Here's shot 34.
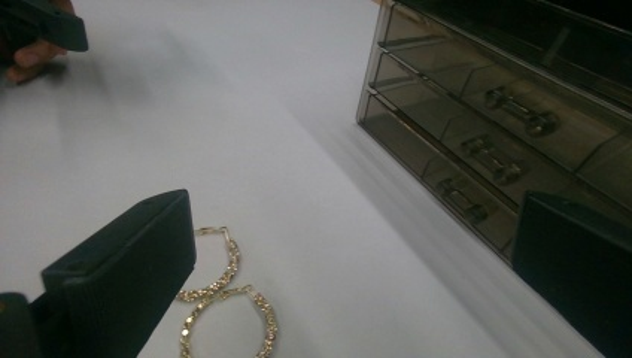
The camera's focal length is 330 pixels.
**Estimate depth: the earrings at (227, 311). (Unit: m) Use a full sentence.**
The earrings at (227, 311) lie at roughly 0.160 m from the camera.

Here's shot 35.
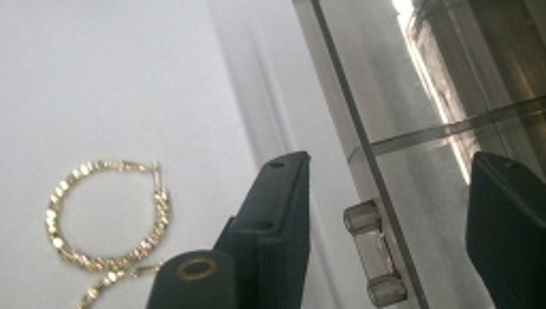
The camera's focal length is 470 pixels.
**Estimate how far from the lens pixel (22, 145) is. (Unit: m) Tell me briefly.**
Pixel (22, 145) has a depth from the camera of 0.198 m.

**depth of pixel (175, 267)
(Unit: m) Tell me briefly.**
The photo places pixel (175, 267) at a depth of 0.071 m.

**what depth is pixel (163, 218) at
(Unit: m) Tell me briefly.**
The distance between the lens and pixel (163, 218) is 0.193 m.

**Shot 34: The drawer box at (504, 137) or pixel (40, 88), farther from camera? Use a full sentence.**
Between the drawer box at (504, 137) and pixel (40, 88), the object deeper in the scene is pixel (40, 88).

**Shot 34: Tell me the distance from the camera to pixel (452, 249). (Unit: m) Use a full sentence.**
Relative to the camera, pixel (452, 249) sits at a depth of 0.201 m.

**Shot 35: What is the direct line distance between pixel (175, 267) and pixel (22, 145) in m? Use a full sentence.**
In the real scene, pixel (175, 267) and pixel (22, 145) are separated by 0.153 m, point to point.

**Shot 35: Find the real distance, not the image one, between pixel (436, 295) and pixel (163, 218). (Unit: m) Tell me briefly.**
Pixel (436, 295) and pixel (163, 218) sit about 0.120 m from each other.

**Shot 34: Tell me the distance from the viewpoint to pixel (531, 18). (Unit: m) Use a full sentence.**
From where the picture was taken, pixel (531, 18) is about 0.248 m away.

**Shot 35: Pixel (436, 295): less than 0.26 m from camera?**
yep

